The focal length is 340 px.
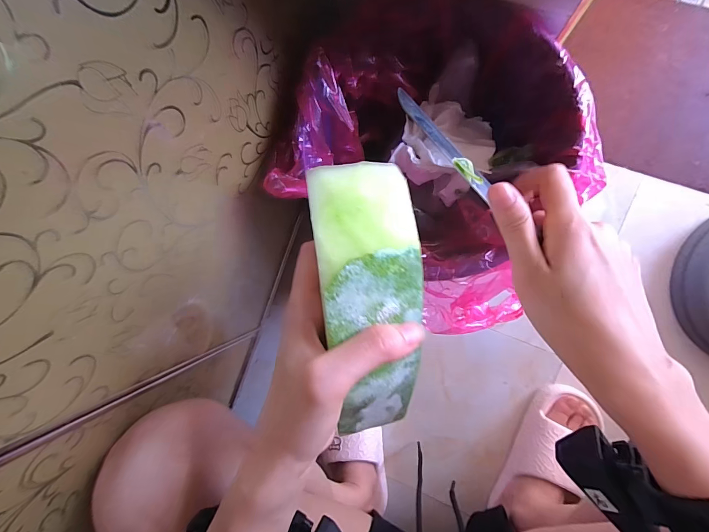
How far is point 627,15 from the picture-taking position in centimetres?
50.2

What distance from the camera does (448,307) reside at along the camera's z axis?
1.027 ft

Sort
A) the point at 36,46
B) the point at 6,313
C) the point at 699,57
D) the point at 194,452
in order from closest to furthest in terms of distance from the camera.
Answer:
the point at 36,46 → the point at 6,313 → the point at 194,452 → the point at 699,57

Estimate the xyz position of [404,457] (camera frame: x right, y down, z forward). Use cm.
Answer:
(8.2, 31.4, 56.0)

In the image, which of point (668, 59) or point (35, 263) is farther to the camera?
point (668, 59)

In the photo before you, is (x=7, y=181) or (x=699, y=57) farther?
(x=699, y=57)

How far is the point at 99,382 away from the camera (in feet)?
0.776

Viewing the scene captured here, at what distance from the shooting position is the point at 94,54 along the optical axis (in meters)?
0.159

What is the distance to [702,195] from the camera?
1.628ft

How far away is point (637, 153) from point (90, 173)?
65.0 centimetres

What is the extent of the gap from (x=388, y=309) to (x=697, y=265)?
54.5 centimetres

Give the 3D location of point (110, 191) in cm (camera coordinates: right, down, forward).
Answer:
(-13.6, -4.2, 19.0)

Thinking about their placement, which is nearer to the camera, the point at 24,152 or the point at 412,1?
the point at 24,152

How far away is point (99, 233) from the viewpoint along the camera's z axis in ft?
0.631

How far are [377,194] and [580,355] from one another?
0.140 meters

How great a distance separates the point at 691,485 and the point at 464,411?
0.408 m

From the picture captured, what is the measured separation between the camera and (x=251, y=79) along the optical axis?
275 millimetres

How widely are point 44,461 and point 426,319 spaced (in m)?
0.289

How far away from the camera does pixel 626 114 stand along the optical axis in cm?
49.4

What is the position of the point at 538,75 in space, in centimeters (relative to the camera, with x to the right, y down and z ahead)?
(15.8, -16.4, 29.3)

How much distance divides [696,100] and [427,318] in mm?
544

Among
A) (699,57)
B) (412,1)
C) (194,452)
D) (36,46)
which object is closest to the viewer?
(36,46)

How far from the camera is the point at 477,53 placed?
318 mm
